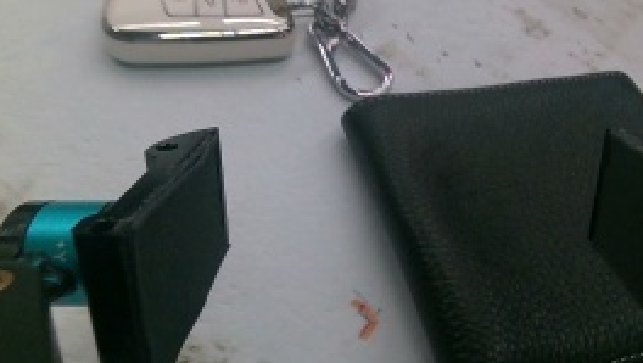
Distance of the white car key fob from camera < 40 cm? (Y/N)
Y
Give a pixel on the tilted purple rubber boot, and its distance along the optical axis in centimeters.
No tilted purple rubber boot in this image
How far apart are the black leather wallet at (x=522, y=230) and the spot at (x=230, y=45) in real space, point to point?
About 12 cm
